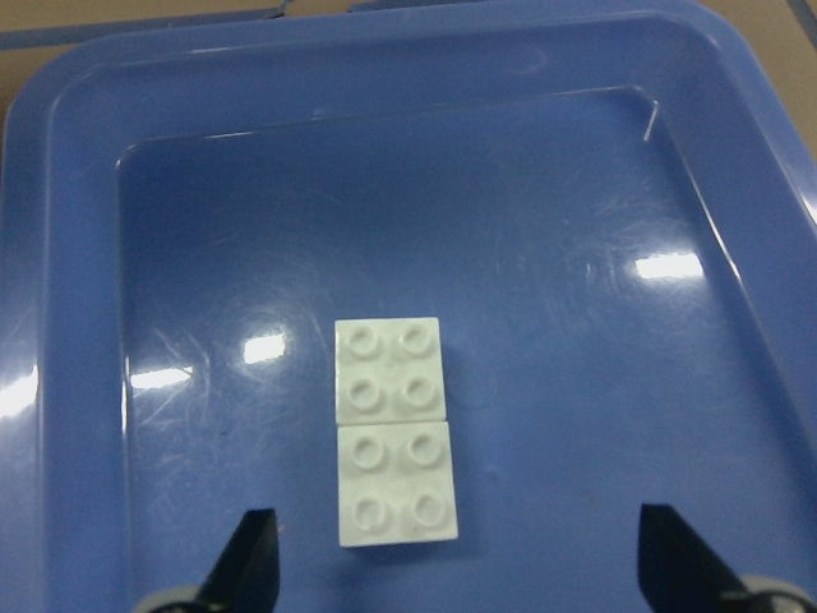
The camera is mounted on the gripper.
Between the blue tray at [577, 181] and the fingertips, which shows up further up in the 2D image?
The blue tray at [577, 181] is further up in the 2D image.
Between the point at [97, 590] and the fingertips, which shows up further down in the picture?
In the picture, the point at [97, 590] appears further down.
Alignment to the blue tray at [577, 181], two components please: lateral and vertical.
Go 5.5 centimetres right and 9.9 centimetres up.
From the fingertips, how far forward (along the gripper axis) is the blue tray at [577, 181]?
Estimated 9.3 centimetres.
